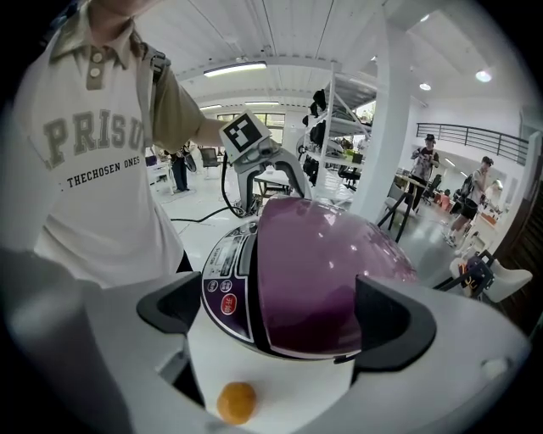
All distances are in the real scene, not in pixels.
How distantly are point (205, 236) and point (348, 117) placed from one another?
94.43 inches

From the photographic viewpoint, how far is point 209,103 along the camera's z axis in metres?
3.622

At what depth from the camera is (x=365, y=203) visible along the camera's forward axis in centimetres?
108.1

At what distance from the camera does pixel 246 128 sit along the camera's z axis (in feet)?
0.629

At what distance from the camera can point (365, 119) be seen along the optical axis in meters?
1.053

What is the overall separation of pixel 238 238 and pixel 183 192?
3.566 metres

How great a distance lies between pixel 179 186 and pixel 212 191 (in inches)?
39.35

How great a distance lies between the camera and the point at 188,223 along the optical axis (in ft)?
6.250

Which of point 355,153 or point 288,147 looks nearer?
point 355,153

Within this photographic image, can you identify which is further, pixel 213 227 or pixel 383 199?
pixel 213 227

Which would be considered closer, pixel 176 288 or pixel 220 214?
pixel 176 288

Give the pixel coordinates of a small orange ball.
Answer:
[236,403]

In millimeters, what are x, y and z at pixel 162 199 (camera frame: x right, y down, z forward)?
(-2770, -337, 2516)

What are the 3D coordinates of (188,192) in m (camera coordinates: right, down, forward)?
(-2.214, -0.525, 2.871)

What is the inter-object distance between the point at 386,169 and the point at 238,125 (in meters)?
1.278

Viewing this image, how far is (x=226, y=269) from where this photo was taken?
159 mm

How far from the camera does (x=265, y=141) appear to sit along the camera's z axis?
0.687 ft

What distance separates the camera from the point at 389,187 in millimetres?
956
